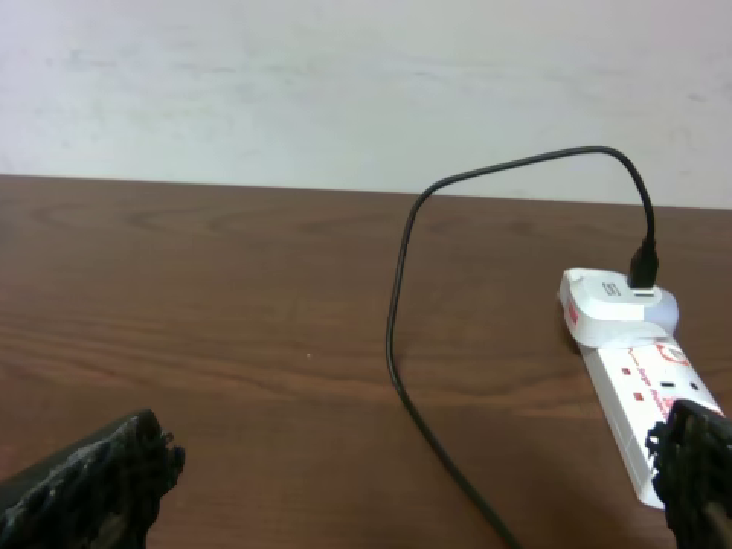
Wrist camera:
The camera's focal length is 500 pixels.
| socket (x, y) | (651, 404) |
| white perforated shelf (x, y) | not in this picture |
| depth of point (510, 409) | 31.1 cm |
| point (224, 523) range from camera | 25.1 cm |
